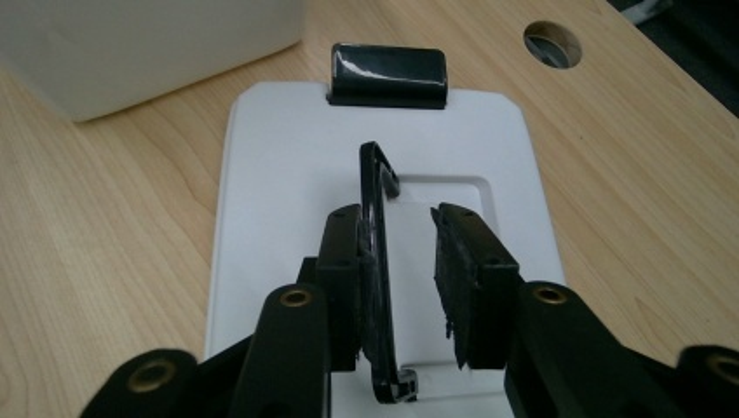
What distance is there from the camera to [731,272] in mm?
243

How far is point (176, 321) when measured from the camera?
0.614ft

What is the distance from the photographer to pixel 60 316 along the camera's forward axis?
7.10 inches

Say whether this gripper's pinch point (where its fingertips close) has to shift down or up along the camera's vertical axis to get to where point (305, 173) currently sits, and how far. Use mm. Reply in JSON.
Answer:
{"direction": "up", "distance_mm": 25}

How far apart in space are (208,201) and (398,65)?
0.132 meters

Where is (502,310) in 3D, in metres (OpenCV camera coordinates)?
(0.027, 0.021, 0.077)

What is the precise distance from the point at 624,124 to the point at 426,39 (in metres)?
0.159

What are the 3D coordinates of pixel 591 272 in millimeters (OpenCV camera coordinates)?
(135, 39, 229)

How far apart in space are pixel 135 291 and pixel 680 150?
366mm

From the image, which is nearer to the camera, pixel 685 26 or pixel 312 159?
pixel 312 159

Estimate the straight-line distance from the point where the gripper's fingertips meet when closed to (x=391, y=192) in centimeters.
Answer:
8.4

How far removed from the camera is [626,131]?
0.899 feet

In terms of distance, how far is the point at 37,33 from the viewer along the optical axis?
0.160 metres

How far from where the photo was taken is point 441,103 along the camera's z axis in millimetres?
223

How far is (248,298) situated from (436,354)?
0.090 m

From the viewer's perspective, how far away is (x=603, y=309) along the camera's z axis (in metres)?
0.221

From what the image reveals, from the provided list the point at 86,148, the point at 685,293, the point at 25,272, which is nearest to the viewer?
the point at 25,272

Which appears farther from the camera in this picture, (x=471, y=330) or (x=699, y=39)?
(x=699, y=39)

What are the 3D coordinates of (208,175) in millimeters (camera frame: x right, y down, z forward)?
(-92, -19, 217)

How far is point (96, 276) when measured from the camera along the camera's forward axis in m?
0.189

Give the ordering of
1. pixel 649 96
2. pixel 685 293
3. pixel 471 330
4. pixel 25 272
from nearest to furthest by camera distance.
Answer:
pixel 471 330
pixel 25 272
pixel 685 293
pixel 649 96

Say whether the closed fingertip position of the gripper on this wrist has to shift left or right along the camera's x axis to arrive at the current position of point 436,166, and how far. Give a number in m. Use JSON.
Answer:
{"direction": "right", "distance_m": 0.029}

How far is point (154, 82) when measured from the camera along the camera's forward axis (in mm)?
214

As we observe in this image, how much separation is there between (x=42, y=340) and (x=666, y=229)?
36.0cm

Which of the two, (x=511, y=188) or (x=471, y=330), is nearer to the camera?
(x=471, y=330)

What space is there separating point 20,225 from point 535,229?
0.269m

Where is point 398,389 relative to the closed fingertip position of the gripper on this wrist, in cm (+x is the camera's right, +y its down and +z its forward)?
(0.0, 5.0, 0.5)
